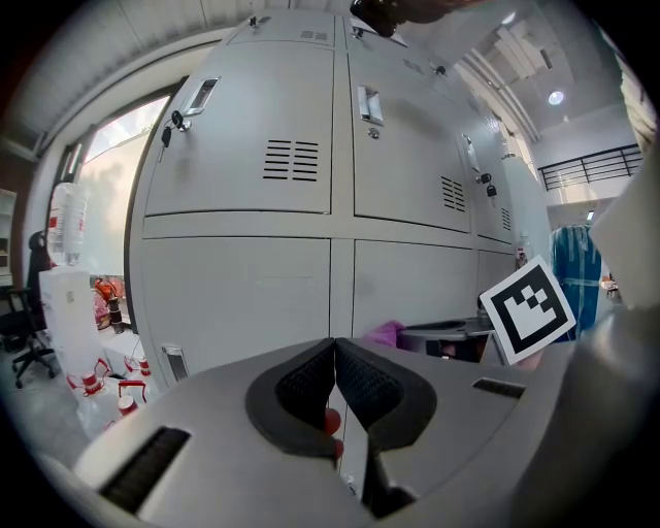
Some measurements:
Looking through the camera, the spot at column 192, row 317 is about 149 millimeters away.
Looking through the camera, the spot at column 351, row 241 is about 191 millimeters away.
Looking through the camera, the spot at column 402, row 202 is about 207 millimeters away.
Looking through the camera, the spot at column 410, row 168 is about 210 millimeters away.
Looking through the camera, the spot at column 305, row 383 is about 71 millimeters away.
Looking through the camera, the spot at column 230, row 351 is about 160 millimeters away.
